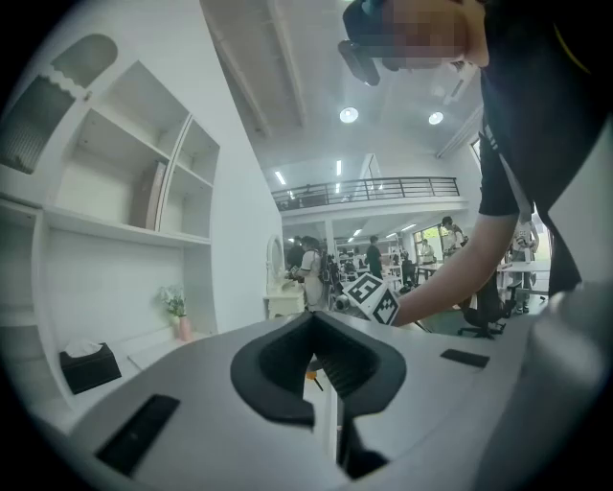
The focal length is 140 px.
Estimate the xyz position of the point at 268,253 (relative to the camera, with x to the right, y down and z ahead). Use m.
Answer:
(-0.486, 0.115, 1.711)

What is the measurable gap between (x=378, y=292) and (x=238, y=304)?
104.8 cm

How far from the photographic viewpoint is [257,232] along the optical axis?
4.823ft

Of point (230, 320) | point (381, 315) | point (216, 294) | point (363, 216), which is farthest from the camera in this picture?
point (363, 216)

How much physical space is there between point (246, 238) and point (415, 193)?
14.939 feet

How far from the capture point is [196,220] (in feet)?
2.093

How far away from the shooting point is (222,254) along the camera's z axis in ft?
2.766

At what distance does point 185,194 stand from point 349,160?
16.032 feet

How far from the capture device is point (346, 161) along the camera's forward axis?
434.1 cm

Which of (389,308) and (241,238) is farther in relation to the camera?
(241,238)

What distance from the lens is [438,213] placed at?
3510 millimetres

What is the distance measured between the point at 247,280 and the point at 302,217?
10.236ft

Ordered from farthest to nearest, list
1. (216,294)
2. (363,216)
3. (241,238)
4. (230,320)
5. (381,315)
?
1. (363,216)
2. (241,238)
3. (230,320)
4. (216,294)
5. (381,315)

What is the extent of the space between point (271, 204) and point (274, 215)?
16.9 cm

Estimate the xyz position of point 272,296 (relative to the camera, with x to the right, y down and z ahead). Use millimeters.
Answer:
(-394, 574, 1493)

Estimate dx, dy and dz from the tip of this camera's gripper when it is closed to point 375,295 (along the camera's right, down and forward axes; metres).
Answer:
(0.095, 0.026, 0.093)

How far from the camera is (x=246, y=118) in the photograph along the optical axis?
10.873ft

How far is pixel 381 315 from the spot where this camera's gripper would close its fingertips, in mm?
145

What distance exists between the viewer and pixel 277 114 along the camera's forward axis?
329.8 cm

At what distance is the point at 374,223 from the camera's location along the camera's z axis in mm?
4207

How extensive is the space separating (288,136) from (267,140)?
0.705 metres

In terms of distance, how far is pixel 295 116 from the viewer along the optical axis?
11.061ft

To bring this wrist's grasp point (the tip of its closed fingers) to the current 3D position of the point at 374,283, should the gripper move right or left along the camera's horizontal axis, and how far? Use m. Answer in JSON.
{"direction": "right", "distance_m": 0.104}

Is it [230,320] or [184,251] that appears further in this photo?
[230,320]

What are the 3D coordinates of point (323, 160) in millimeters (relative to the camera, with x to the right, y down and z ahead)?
(486, -2791, 4404)

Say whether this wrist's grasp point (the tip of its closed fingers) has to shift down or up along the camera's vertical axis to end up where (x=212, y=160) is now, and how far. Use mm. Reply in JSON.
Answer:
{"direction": "up", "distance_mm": 544}
